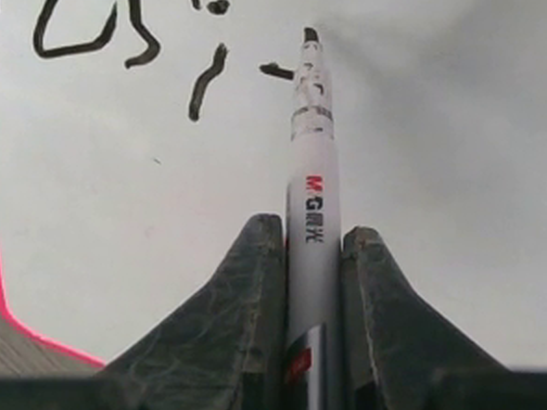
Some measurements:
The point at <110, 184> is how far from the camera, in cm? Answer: 27.8 cm.
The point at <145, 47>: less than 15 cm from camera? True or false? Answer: False.
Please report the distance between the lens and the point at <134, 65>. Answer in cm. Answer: 22.5 cm.
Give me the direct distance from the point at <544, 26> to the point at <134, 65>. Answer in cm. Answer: 11.3 cm.
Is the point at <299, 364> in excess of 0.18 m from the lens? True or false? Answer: False.
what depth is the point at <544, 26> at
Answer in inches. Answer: 6.6 in.
